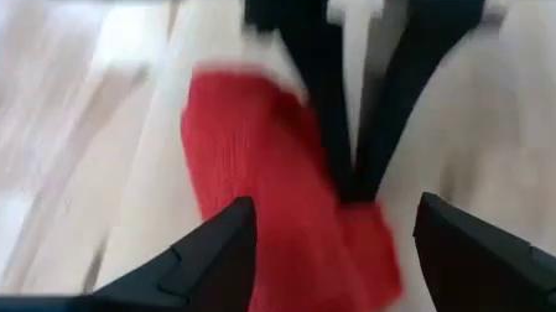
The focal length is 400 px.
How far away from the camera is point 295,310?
0.114 meters

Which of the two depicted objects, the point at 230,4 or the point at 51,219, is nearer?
the point at 51,219

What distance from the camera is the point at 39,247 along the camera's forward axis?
0.178 metres

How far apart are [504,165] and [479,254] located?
3.68 inches

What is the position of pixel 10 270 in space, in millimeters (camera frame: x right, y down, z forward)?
(-112, 48, 175)

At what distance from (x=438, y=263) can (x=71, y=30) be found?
238 millimetres

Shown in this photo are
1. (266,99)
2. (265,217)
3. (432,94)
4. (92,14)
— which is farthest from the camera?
(92,14)

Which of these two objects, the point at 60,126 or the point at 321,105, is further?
the point at 60,126

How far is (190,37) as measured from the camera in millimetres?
217

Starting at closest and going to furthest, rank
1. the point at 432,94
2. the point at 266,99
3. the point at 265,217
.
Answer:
the point at 265,217 < the point at 266,99 < the point at 432,94

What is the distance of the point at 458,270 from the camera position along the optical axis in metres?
0.080

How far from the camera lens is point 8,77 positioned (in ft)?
0.759

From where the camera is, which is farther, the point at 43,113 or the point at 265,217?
the point at 43,113

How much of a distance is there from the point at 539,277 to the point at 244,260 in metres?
0.055

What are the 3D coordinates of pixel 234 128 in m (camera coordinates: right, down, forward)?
(-0.015, -0.010, 0.141)

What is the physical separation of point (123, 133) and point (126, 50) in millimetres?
54

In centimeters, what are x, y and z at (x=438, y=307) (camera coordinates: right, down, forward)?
(3.7, 3.5, 9.1)

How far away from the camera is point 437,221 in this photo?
88mm

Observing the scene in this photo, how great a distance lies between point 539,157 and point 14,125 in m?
0.245

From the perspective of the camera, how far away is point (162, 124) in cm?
19.4

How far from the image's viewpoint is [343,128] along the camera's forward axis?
0.465ft

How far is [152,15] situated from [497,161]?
19.3cm

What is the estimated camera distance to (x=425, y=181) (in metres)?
0.154
